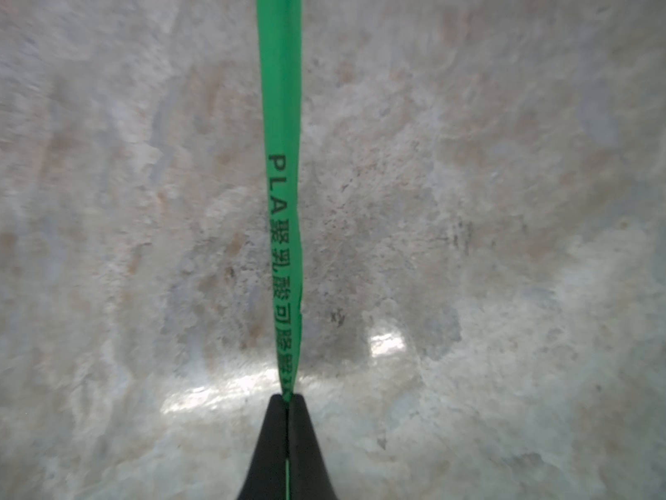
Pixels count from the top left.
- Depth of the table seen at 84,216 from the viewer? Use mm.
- It's 92 millimetres away.
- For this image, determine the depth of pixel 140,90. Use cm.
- Its depth is about 8.7 centimetres.
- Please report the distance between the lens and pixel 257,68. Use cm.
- 9.0 centimetres, roughly.
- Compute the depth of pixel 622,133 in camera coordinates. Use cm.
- About 10.4 centimetres from the camera.
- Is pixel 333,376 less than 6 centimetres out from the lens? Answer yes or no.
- No.
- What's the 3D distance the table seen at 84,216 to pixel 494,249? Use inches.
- Close to 5.9 inches.
